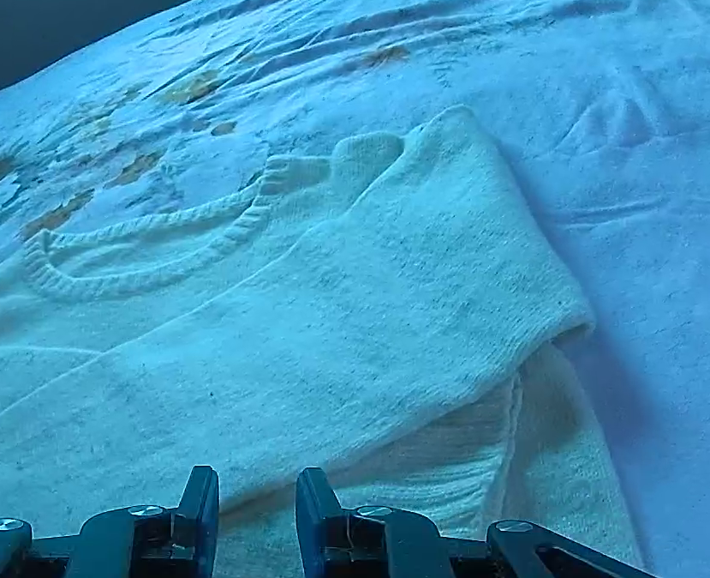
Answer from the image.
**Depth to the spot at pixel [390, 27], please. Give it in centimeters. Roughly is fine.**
51 cm

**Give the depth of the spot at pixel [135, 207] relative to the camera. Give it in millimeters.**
397 mm

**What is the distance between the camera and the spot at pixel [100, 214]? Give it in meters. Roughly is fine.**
0.40 m

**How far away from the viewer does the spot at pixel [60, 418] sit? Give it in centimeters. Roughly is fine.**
24 cm

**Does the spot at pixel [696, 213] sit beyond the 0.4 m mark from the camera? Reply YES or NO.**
NO

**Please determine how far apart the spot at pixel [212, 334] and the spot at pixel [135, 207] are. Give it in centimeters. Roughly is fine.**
17 cm

